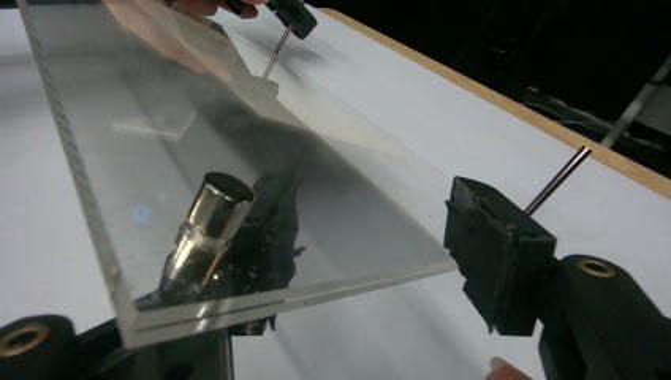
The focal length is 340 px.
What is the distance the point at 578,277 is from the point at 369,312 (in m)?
0.128

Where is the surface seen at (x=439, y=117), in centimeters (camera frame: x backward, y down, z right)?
(-34.4, -7.3, 10.5)

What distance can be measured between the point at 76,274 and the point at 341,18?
0.560m

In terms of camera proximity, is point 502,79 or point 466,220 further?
point 502,79

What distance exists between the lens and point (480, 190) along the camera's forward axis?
0.093m

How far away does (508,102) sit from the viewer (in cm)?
43.8

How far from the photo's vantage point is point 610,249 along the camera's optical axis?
23.4 centimetres

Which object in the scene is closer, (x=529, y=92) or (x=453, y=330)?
(x=453, y=330)

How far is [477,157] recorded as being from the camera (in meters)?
0.298

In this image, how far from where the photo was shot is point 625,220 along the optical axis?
10.16 inches

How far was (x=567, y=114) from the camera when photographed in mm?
1781

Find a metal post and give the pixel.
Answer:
[206, 216]

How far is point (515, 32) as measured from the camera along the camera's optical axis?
1.482 meters

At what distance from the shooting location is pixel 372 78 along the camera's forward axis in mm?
396

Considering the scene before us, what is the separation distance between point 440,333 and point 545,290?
119 millimetres

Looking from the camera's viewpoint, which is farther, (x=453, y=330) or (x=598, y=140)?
(x=598, y=140)

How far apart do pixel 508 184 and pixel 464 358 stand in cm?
15.9

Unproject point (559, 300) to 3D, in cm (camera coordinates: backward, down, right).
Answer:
(-6.3, 2.0, 4.2)
